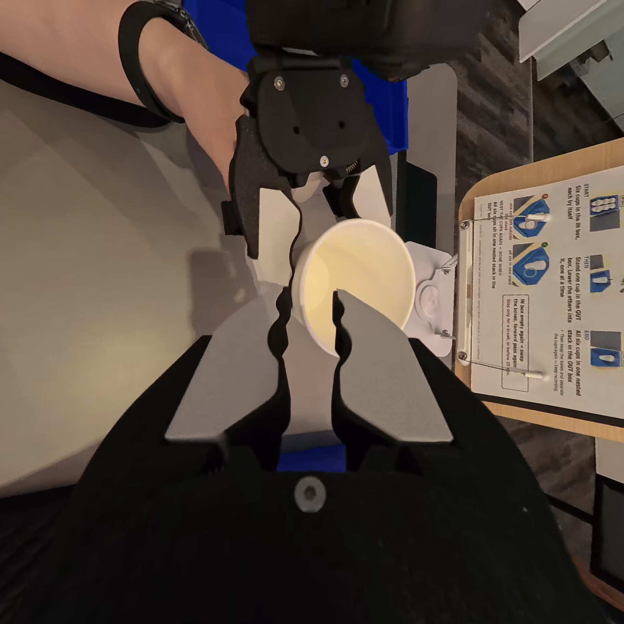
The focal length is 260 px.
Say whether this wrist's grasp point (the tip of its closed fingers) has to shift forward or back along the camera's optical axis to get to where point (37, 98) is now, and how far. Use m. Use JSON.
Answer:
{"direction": "forward", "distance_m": 0.129}

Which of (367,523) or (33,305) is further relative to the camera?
(33,305)

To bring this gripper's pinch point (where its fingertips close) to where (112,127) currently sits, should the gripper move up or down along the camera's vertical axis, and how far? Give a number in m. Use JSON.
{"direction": "up", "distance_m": 0.202}

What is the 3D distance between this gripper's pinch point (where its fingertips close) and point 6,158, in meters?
0.355

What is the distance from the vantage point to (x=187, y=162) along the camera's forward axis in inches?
13.30

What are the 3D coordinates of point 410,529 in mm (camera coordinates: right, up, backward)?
(17, -37, -44)

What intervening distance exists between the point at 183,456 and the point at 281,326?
0.052m

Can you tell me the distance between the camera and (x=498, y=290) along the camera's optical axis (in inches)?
14.22

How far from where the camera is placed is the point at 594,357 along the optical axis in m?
0.300

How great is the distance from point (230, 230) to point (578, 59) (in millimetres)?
4104

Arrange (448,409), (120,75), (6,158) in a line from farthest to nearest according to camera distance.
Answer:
(6,158) → (120,75) → (448,409)

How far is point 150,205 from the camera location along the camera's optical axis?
1.040 feet

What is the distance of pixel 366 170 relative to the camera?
175 mm

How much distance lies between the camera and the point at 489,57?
208.3 cm

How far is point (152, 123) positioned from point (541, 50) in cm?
379.9

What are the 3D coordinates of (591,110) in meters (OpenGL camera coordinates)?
(3.361, 2.421, -3.153)

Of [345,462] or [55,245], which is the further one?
[345,462]

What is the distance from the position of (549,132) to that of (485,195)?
341.0 cm

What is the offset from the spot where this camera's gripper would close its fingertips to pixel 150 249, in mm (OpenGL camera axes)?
(-194, 66, -174)

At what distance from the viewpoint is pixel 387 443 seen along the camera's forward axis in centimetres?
6.3

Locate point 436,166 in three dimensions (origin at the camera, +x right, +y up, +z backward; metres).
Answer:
(0.272, 0.319, -0.572)

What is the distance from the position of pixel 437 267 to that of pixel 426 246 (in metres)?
0.053

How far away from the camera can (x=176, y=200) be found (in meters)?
0.331

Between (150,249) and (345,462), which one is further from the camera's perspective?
(345,462)

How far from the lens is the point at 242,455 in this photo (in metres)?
0.058

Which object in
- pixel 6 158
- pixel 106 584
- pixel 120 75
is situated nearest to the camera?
pixel 106 584

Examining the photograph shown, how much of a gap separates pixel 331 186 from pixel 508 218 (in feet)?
0.982
